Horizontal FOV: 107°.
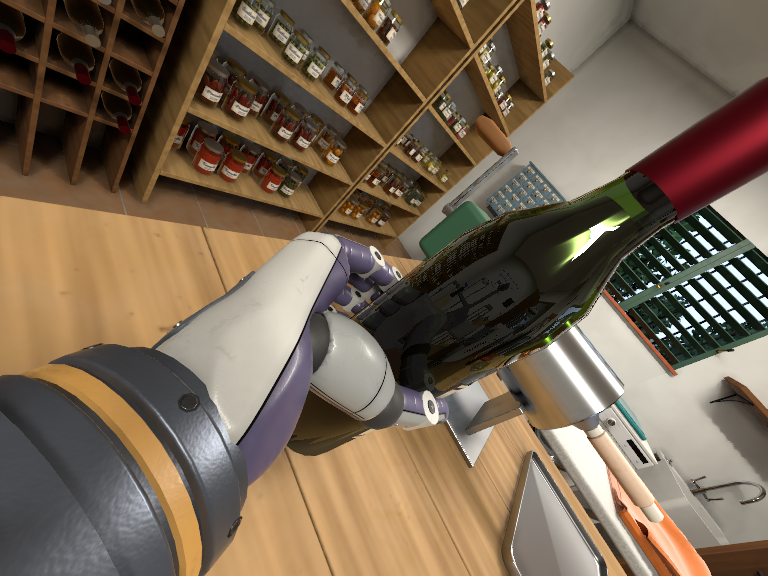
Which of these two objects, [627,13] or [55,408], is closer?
[55,408]

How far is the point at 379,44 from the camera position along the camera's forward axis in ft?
3.88

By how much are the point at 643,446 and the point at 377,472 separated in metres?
2.38

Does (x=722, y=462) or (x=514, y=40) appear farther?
(x=722, y=462)

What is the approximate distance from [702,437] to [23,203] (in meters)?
3.36

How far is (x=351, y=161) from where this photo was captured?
1.83 meters

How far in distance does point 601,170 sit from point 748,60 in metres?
0.85

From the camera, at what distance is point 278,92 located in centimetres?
136.0

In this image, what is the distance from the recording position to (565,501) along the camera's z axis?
51.9 centimetres

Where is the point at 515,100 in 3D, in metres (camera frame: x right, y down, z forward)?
(1.021, -1.456, 2.218)

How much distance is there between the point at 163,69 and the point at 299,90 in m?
0.58

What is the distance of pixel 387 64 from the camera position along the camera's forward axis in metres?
1.59

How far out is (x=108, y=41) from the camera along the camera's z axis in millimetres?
832

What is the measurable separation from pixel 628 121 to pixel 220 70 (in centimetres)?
285.5

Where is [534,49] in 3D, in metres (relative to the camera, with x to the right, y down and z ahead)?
(0.875, -1.386, 1.661)

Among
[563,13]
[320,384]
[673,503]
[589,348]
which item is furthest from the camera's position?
[563,13]

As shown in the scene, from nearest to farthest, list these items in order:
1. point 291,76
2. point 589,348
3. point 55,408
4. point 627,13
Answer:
point 55,408
point 589,348
point 291,76
point 627,13

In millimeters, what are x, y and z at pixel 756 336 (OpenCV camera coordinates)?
(2493, 325, 1913)

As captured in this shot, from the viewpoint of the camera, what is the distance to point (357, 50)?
145.1 centimetres

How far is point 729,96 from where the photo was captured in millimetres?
1968

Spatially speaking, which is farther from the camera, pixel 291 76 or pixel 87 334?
pixel 291 76

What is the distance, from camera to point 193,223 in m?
1.40

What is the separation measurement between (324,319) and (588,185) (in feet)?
9.89
